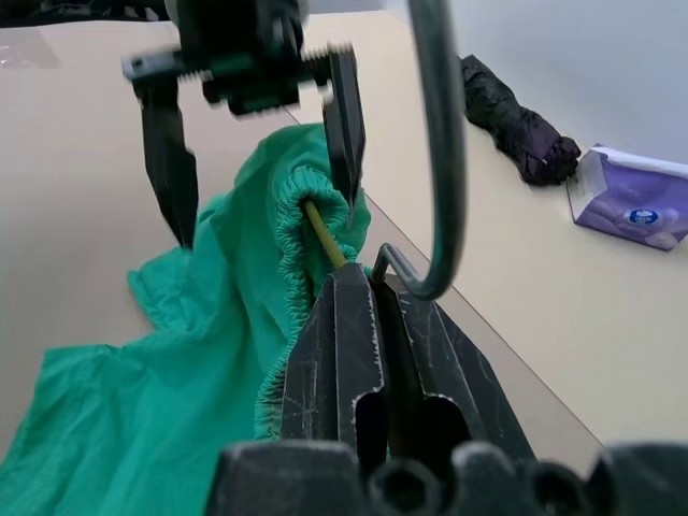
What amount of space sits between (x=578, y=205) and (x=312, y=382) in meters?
0.53

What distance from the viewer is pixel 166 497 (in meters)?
0.23

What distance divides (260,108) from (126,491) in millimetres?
220

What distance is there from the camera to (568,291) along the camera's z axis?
424 mm

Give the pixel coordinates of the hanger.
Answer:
(441, 152)

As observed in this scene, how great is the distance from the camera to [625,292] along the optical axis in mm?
437

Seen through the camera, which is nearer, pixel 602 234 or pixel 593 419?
pixel 593 419

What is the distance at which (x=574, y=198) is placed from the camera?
1.712 ft

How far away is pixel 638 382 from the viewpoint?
1.193 feet

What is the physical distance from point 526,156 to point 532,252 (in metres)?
0.14

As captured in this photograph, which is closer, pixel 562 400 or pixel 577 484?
pixel 577 484

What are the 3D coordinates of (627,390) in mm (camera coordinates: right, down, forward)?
(243, 118, 356)

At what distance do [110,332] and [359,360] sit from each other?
290 millimetres

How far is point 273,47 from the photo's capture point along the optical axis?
0.614 ft

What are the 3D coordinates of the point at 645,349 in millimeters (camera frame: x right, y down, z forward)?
(283, 91, 390)

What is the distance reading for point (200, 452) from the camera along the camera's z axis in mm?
252

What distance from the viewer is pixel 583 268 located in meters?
0.45

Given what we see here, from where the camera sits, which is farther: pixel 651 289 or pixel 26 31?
pixel 26 31
